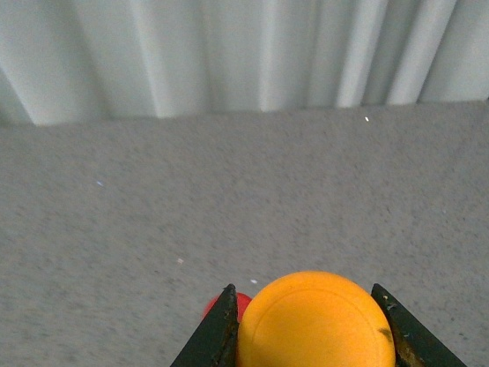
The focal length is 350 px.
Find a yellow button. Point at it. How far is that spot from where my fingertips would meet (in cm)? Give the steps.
Where the fingertips would meet: pixel (297, 291), depth ≈ 10.2 cm
Yellow button: pixel (316, 346), depth ≈ 7.8 cm
Forward = object depth − fingertip depth = 7.8 − 10.2 = -2.4 cm
Right of the fingertips ≈ 0.2 cm
Down from the fingertips ≈ 0.7 cm
Total distance = √(forward² + right² + down²) = √((-2.4)² + 0.2² + 0.7²) = 2.5 cm
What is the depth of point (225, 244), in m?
0.357
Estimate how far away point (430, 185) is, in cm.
42.8
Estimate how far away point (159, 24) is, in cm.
39.2
